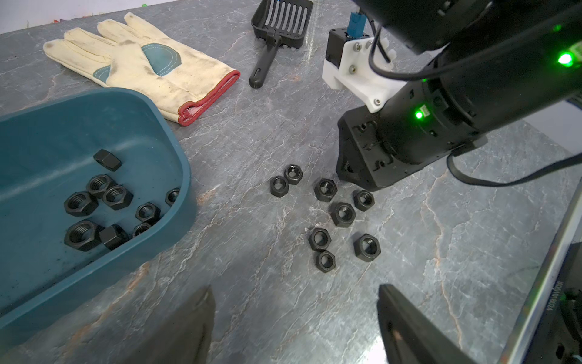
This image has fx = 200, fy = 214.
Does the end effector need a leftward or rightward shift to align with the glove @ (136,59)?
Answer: I'd say left.
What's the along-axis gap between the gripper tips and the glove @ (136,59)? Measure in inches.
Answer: Approximately 10.6 inches.
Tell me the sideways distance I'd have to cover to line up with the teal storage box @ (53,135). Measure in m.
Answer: About 0.236 metres to the left, I think.
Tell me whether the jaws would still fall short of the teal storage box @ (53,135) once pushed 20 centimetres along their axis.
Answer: nope
